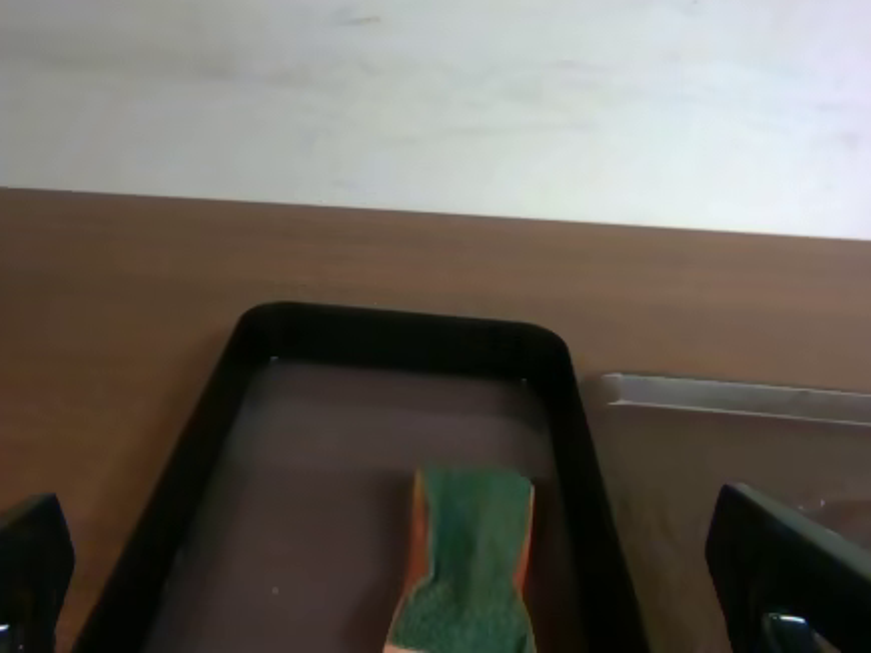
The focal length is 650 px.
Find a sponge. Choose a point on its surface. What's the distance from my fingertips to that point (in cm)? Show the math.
Where the fingertips would meet: pixel (388, 524), depth: about 9.5 cm
Sponge: pixel (461, 611), depth: about 23.7 cm
Forward = object depth - fingertip depth = 23.7 - 9.5 = 14.2 cm
Right of the fingertips: about 2.5 cm
Down from the fingertips: about 8.3 cm
Distance = sqrt(forward^2 + right^2 + down^2) = sqrt(14.2^2 + 2.5^2 + 8.3^2) = 16.6 cm
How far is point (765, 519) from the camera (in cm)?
8.3
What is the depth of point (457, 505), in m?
0.279
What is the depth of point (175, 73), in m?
0.575
